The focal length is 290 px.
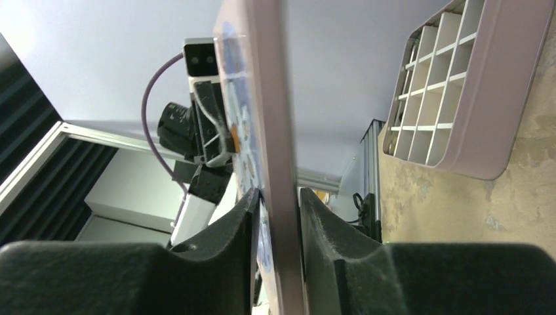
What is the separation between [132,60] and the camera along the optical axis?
26.47 inches

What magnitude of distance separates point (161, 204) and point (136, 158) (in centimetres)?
63.2

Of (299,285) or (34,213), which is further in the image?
(34,213)

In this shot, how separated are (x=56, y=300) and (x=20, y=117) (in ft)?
8.972

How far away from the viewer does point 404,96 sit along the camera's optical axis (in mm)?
399

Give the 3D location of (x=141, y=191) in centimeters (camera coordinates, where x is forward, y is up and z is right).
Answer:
(289.5, -29.5, -145.2)

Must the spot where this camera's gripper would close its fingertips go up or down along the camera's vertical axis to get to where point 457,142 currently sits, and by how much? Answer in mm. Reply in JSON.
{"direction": "up", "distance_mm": 33}

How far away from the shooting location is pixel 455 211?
0.316 m

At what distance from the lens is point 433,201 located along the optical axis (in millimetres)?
366

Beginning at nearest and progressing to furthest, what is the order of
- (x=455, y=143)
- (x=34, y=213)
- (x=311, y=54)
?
1. (x=455, y=143)
2. (x=311, y=54)
3. (x=34, y=213)

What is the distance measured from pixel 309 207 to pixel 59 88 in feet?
3.183

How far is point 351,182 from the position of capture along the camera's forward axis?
0.783 meters

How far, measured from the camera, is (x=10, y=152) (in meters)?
2.001

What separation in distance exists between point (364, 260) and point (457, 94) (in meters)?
0.308

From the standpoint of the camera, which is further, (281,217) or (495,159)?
(495,159)

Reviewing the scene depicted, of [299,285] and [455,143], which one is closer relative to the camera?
[299,285]

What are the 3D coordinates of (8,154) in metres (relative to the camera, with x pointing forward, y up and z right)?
(1.991, 0.056, -1.941)

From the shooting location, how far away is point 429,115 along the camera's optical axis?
0.336 m

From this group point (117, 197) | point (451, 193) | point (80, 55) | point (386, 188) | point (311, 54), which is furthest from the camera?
point (117, 197)

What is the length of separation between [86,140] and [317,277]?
41.82 inches

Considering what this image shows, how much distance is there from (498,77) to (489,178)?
0.094m

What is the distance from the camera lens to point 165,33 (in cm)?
59.8

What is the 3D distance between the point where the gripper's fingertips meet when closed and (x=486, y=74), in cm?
22.5

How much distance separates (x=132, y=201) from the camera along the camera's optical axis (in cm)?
284.5

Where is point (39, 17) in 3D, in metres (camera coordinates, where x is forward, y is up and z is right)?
(0.621, 0.319, -0.538)

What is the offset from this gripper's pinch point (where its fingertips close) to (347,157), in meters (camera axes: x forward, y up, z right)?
(0.673, 0.030, 0.187)

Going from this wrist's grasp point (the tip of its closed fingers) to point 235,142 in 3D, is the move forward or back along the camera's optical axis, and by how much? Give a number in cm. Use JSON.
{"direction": "forward", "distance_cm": 10.8}
